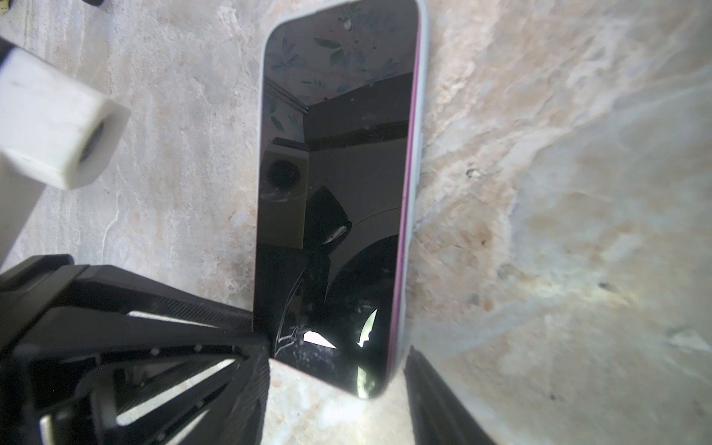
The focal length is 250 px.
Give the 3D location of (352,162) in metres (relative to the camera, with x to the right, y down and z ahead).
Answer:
(0.006, -0.024, 0.105)

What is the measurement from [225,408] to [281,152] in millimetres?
95

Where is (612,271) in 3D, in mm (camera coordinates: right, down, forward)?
(87, 14, 79)

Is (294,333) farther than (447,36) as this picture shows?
Yes

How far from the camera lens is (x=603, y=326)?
0.264 ft

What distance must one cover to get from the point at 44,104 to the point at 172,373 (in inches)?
4.42

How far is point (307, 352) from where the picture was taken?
0.117 metres

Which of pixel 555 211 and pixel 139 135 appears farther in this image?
pixel 139 135

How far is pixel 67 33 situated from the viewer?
0.218m

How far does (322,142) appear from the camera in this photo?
11.0 centimetres

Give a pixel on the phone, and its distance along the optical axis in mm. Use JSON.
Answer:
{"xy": [335, 154], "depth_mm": 108}

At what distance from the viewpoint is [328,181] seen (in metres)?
0.110

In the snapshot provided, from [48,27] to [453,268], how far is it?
395 millimetres

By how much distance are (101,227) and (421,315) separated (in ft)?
0.906

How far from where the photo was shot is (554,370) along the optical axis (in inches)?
3.44

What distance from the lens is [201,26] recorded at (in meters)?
0.146

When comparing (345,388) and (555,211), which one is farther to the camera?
(345,388)

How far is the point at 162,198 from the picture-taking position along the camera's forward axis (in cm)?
17.8
